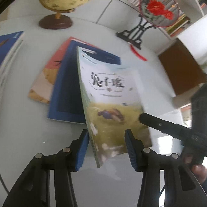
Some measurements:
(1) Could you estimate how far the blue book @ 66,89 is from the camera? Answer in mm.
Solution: 172 mm
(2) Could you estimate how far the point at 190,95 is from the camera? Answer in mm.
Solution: 317 mm
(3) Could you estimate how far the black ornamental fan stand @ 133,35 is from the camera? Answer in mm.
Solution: 389 mm
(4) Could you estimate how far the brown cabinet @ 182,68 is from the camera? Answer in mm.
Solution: 429 mm
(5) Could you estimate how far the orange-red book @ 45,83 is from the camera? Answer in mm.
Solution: 164 mm
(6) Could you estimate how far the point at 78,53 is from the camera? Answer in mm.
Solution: 184 mm
